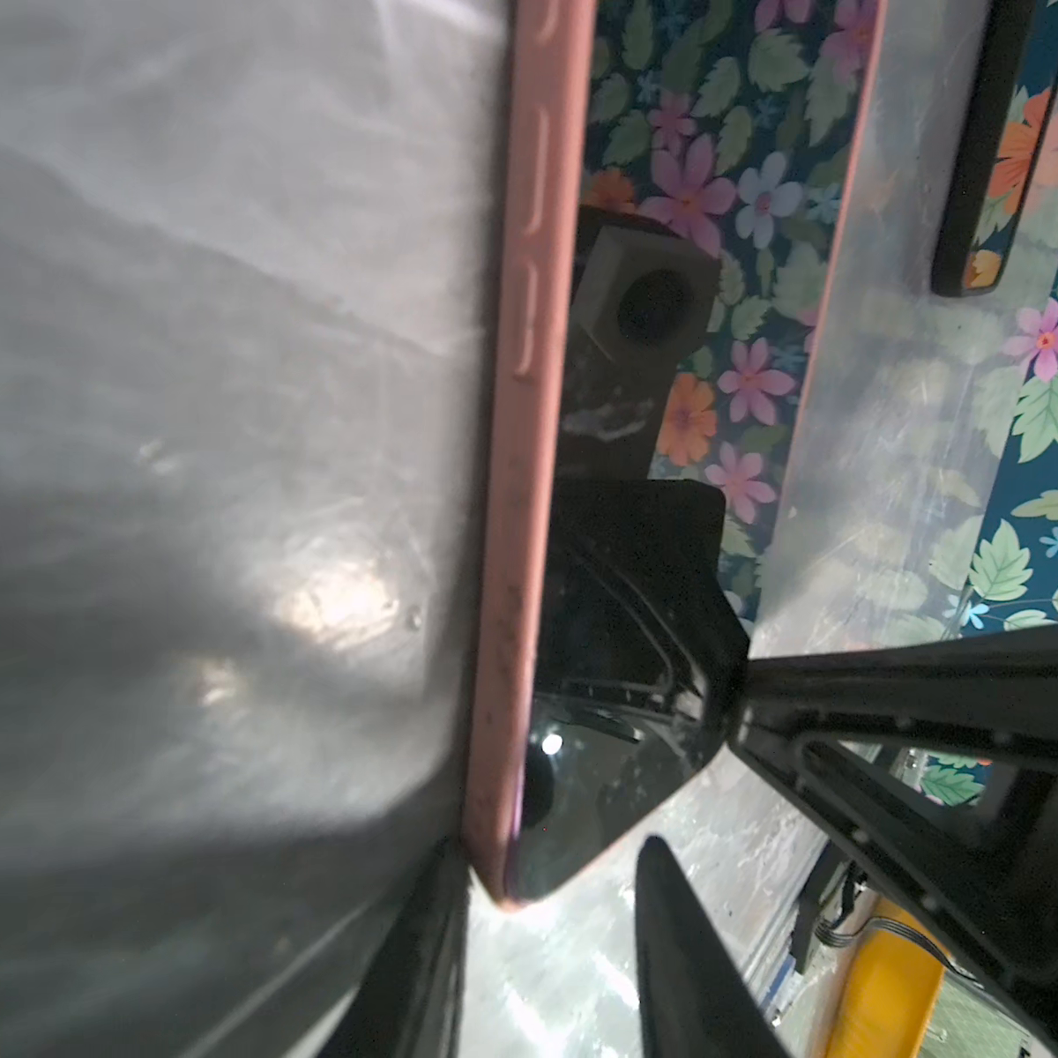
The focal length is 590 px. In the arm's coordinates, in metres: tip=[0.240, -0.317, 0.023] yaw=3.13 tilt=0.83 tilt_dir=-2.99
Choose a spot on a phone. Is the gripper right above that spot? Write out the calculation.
Phone: at (583, 773)
Going straight down, the gripper lands at: (549, 874)
Gap right in the picture ≈ 0.010 m
Gap up in the picture ≈ 0.012 m
Picture right, in the arm's axes = (cos(yaw), sin(yaw)) = (cos(3.13), sin(3.13)) = (-1.000, 0.012)
Picture up, in the arm's axes = (-sin(yaw), cos(yaw)) = (-0.012, -1.000)
Move = gap right · picture right + gap up · picture up = 0.010 · (-1.000, 0.012) + 0.012 · (-0.012, -1.000) = (-0.010, -0.012) m
Goal = tip + move = (0.240, -0.317) + (-0.010, -0.012) = (0.230, -0.329) m
Distance to move = √((-0.010)² + (-0.012)²) = 0.016 m
Lined up (within 0.02 m)? 0.016 < 0.02, so yes
